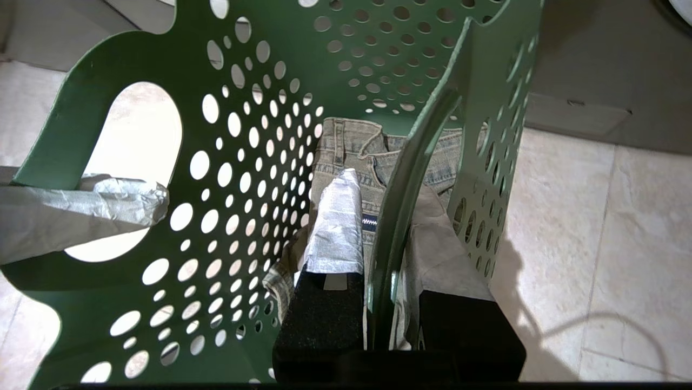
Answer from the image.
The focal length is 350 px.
3D dist the spot at pixel (580, 326) to the spot at pixel (645, 283) (cm): 13.9
range the spot at pixel (619, 82) to the spot at pixel (652, 188) (cm): 34.5
measured distance the spot at pixel (29, 33) to the spot at pixel (592, 66) (cm): 107.4
the spot at pixel (652, 188) z distance from camera (cm): 64.6
